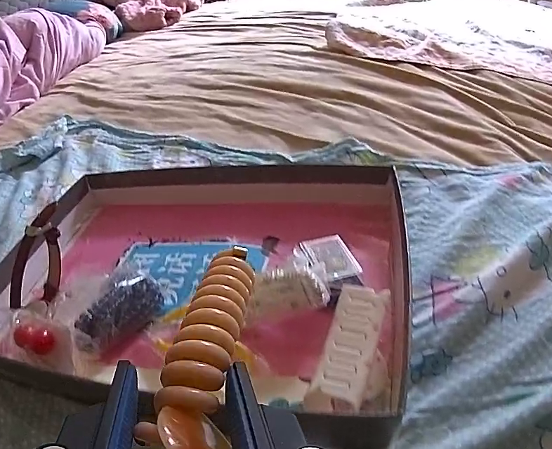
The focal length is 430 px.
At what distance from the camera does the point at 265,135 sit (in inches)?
20.69

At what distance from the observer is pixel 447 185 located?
14.70 inches

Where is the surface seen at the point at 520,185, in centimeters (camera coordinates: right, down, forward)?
(23.1, -4.1, 35.5)

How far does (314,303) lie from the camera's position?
0.823 ft

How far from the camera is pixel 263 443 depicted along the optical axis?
3.04 inches

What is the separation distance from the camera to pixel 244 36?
104.2 centimetres

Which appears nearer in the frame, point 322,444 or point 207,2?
point 322,444

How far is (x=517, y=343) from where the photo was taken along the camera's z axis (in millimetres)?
227

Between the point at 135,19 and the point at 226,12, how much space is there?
0.341 m

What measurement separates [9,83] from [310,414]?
3.237ft

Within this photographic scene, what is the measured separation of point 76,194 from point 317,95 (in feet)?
1.232

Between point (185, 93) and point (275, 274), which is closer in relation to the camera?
point (275, 274)

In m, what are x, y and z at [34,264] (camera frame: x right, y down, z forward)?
(-0.209, 0.032, 0.334)

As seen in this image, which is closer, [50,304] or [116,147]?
[50,304]

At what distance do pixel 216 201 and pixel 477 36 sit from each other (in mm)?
793

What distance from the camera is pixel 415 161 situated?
1.361 ft

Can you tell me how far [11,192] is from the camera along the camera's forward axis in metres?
0.513

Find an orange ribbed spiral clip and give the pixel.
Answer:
[208,334]
